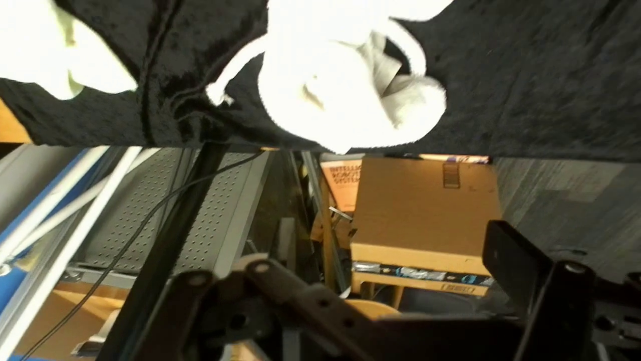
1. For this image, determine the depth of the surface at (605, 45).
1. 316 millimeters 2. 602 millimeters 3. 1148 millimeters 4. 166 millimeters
1
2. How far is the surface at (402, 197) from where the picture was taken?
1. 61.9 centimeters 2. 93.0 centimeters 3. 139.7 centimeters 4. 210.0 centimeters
2
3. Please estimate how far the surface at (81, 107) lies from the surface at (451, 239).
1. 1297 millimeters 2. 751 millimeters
2
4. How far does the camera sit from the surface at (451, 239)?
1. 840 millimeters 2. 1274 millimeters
1
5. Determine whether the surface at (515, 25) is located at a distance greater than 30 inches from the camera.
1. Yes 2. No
2
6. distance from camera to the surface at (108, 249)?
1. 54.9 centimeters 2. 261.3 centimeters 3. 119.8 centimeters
3
